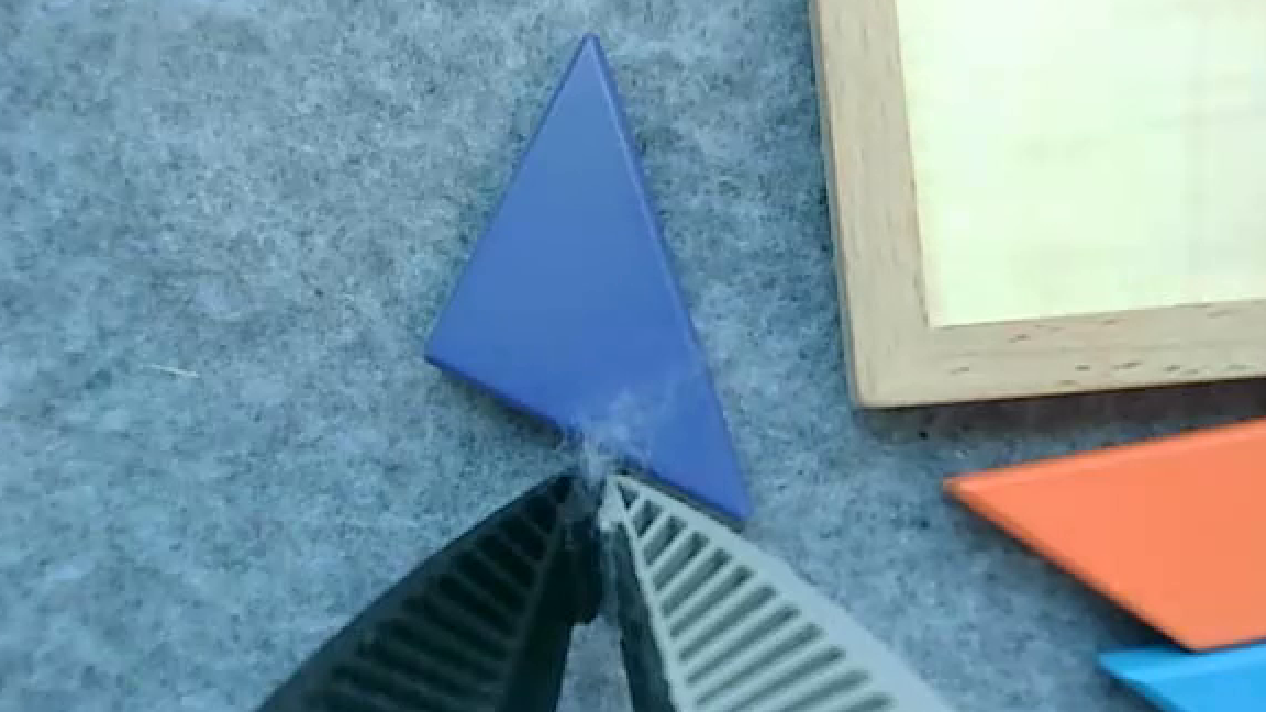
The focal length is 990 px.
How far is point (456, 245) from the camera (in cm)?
13.2
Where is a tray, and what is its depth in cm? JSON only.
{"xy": [875, 260], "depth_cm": 12.2}
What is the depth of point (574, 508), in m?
0.120
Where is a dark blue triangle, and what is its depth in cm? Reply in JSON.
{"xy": [574, 291], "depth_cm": 12.2}
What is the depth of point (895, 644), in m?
0.126
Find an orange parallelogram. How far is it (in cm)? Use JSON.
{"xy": [1181, 524], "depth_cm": 11.3}
